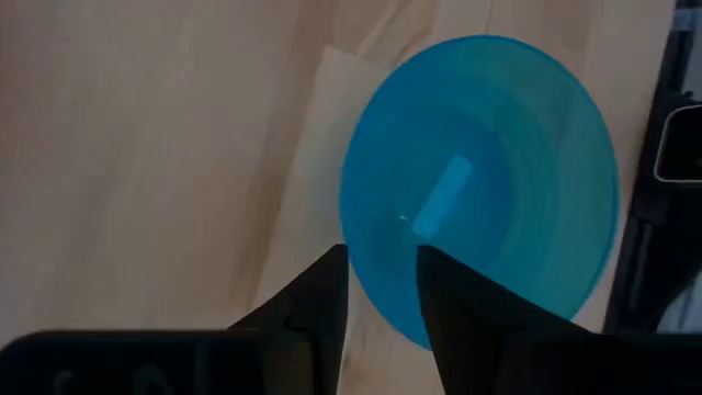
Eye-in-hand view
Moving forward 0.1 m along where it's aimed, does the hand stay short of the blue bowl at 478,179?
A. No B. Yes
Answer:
A.
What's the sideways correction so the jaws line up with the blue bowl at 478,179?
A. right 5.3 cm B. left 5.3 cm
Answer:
A.
